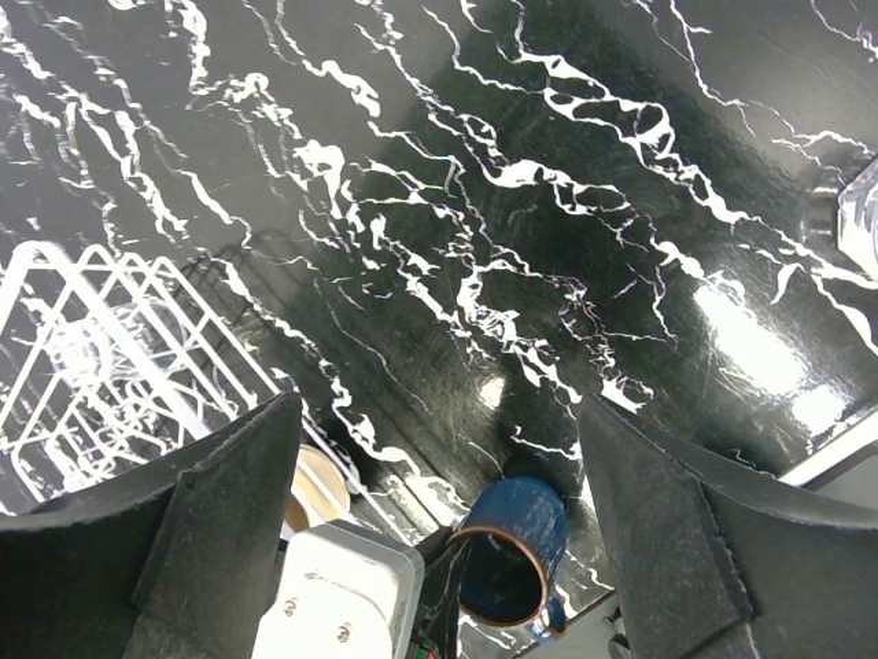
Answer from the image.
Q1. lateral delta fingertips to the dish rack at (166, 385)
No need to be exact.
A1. left 168 millimetres

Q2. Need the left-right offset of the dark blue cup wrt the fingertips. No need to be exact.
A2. right 42 millimetres

